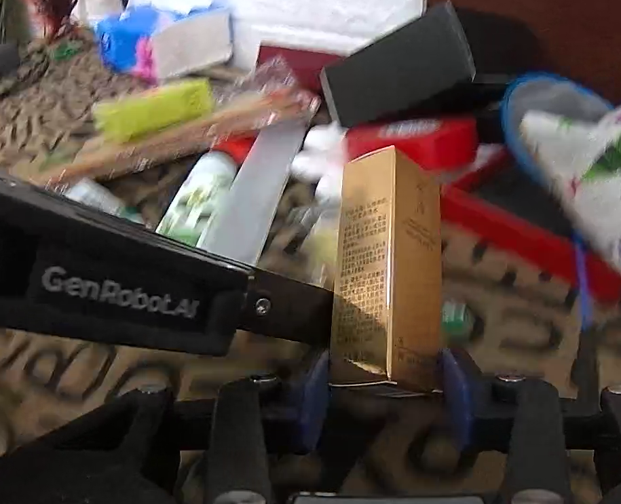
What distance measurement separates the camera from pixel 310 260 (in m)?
0.231

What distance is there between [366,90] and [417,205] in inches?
5.97

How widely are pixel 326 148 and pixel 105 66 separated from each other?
0.401 meters

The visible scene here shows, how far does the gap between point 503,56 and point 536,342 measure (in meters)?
0.169

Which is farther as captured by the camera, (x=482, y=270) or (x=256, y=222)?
(x=256, y=222)

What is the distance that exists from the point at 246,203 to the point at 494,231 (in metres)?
0.124

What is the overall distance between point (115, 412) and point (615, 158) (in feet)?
0.612

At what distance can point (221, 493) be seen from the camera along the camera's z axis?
0.062m

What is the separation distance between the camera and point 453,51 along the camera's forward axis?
0.235m

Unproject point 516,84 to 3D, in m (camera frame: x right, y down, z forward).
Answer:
(0.117, -0.097, 0.264)

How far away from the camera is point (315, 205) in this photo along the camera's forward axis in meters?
0.262

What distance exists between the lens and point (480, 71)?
23.6 cm

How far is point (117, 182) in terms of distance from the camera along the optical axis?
31.2 cm

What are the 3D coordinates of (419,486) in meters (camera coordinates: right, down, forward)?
(0.031, 0.072, 0.141)

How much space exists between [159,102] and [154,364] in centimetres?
17.9

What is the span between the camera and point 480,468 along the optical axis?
0.142 metres

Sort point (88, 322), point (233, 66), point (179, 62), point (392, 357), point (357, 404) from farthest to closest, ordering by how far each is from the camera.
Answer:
point (233, 66)
point (179, 62)
point (357, 404)
point (392, 357)
point (88, 322)

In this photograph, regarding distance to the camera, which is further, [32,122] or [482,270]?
[32,122]

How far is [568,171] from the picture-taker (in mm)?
181

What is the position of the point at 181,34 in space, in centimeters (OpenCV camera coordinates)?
(-13.7, -21.6, 47.0)

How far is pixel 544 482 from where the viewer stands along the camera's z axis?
0.057 meters

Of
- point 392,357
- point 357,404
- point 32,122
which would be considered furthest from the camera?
point 32,122

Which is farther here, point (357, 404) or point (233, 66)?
point (233, 66)
